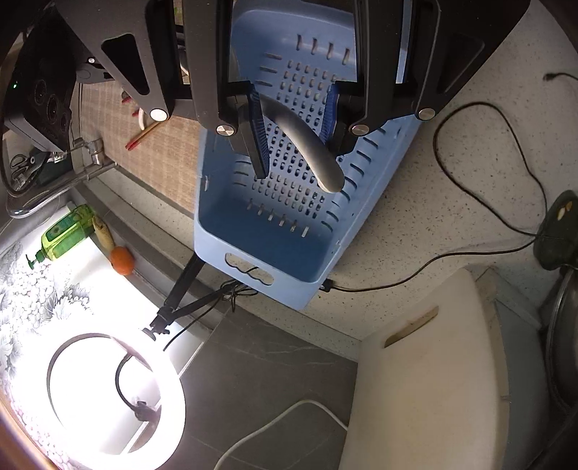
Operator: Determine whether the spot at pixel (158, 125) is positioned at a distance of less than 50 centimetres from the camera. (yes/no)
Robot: yes
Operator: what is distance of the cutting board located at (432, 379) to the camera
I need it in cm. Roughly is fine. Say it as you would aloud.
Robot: nineteen centimetres
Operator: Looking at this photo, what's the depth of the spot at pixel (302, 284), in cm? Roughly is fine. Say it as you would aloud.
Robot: twenty-six centimetres
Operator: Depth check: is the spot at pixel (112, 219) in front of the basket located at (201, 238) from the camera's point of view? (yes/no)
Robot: no
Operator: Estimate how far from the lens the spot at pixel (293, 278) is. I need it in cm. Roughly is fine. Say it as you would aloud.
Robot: twenty-six centimetres
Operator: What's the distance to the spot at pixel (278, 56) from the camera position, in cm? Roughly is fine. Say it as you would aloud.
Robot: nineteen centimetres
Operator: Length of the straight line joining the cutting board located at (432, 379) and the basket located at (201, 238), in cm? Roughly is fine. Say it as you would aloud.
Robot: thirty-six centimetres
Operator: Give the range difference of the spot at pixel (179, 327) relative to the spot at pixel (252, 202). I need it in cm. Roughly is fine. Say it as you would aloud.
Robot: eleven centimetres
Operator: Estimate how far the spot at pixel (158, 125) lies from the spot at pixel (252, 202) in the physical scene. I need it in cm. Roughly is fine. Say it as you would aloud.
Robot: nineteen centimetres
